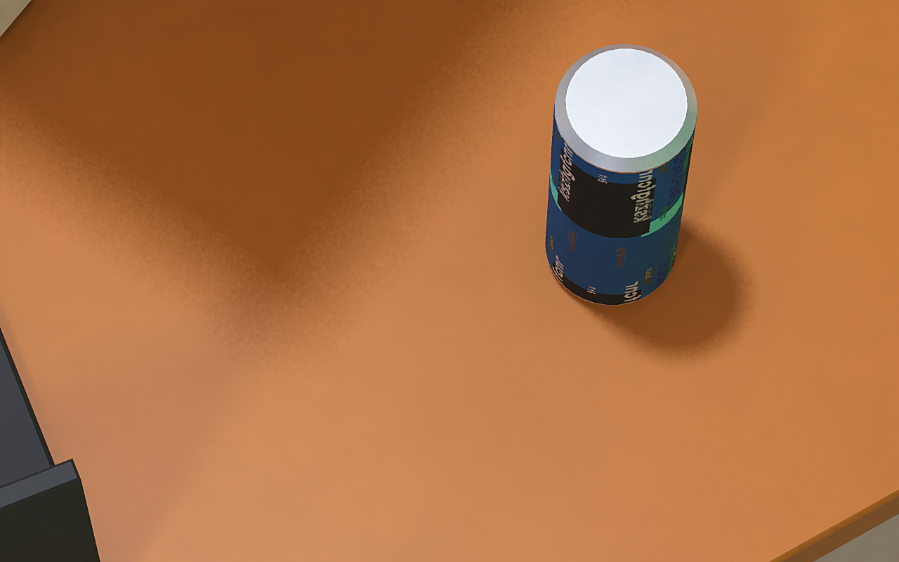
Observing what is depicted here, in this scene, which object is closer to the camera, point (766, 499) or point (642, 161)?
point (642, 161)

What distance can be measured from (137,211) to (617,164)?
0.768ft

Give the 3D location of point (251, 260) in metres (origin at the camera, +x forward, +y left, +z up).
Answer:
(1.388, 0.080, 0.008)

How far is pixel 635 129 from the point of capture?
1262mm

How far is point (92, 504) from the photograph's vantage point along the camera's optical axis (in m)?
1.346

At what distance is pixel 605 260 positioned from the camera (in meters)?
1.335

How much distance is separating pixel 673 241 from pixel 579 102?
0.104 meters

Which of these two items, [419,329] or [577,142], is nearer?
[577,142]

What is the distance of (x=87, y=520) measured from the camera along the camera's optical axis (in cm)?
118.6

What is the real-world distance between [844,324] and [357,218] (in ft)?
0.662

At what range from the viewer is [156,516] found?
1344 millimetres

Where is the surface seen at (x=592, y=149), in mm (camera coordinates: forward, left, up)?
(1260, -53, 48)

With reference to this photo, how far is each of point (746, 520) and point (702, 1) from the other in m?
0.230

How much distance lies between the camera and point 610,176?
126.5cm

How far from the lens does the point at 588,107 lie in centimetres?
126.6

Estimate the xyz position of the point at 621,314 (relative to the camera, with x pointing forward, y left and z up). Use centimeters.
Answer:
(137.8, -6.9, -1.3)

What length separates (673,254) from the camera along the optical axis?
1366 mm

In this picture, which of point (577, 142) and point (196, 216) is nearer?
point (577, 142)

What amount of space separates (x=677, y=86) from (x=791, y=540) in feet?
0.637

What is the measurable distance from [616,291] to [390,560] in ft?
0.459

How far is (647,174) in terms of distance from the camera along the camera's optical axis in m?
1.264
